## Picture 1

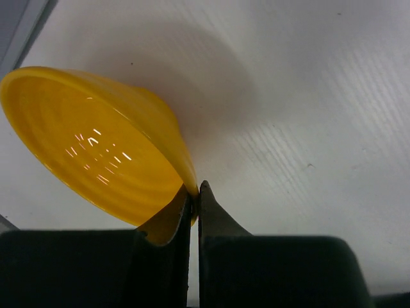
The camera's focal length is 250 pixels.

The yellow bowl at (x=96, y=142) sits 172 mm from the camera.
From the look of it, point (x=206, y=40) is 139 mm from the camera.
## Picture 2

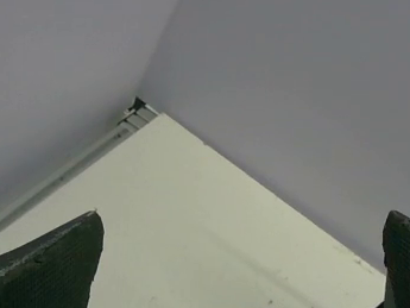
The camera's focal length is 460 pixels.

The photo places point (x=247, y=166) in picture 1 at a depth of 178 mm.
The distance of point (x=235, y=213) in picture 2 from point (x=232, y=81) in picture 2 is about 206 mm.
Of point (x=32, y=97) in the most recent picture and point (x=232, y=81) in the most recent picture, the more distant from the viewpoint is point (x=232, y=81) in the most recent picture.
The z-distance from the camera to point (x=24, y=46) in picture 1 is 177 mm.
